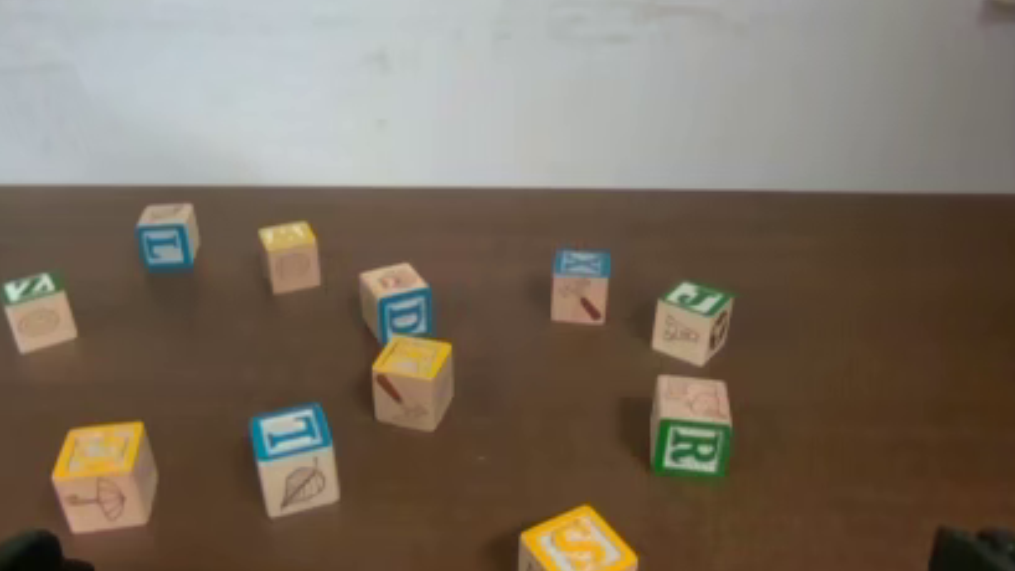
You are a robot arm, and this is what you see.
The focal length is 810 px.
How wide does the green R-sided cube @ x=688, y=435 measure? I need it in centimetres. 3.2
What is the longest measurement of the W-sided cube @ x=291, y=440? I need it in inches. 1.6
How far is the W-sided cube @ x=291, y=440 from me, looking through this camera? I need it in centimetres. 32.0
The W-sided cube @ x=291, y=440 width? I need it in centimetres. 3.0
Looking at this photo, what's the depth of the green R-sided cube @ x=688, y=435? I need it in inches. 13.2
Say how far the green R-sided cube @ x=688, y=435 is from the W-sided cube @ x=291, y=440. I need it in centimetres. 16.3
